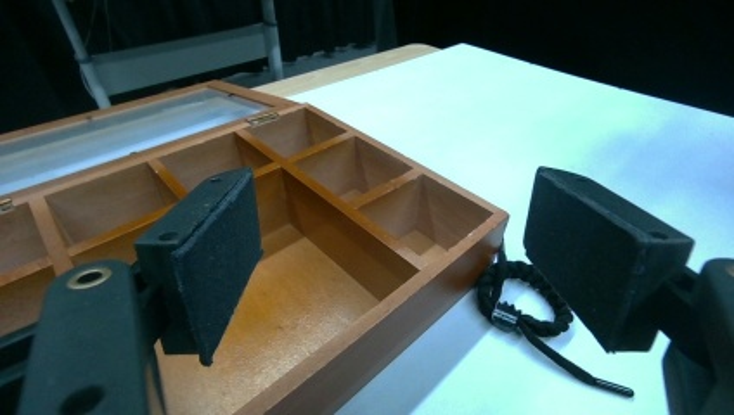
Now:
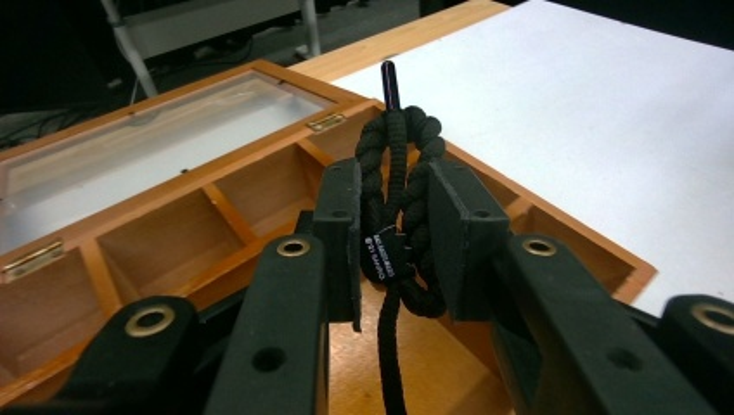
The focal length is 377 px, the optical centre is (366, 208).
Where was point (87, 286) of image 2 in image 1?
[31, 242]
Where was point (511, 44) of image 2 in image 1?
[438, 75]
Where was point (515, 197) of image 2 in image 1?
[408, 169]
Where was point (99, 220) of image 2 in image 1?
[49, 184]
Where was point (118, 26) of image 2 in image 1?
[85, 63]
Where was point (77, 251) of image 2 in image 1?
[25, 205]
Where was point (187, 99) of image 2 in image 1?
[144, 108]
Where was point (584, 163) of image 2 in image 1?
[485, 161]
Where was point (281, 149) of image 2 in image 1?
[221, 136]
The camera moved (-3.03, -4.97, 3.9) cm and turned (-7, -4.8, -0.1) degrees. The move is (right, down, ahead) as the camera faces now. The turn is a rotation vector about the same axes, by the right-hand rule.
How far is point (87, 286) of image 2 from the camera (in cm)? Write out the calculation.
Same point in image 1: (31, 242)
Lens distortion: small
With the camera's turn undone = (31, 242) rotated by (7, 4.8, 0.1) degrees = (85, 195)
Shift in y = 195 - 286 = -91 px
Pixels from centre = 195 - 208 = -13 px
Depth = (focal length * move down - pixels from centre * move ahead) / shift = (377 * (-4.97) - (-13) * 3.9) / (-91) = (-1873.69 - (-50.7)) / (-91) = -1822.99 / (-91) = 20.0 cm
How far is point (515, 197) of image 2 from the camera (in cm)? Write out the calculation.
Same point in image 1: (408, 169)
Lens distortion: small
With the camera's turn undone = (408, 169) rotated by (7, 4.8, 0.1) degrees = (442, 121)
Shift in y = 121 - 197 = -76 px
Pixels from centre = 121 - 208 = -87 px
Depth = (focal length * move down - pixels from centre * move ahead) / shift = (377 * (-4.97) - (-87) * 3.9) / (-76) = (-1873.69 - (-339.3)) / (-76) = -1534.39 / (-76) = 20.2 cm
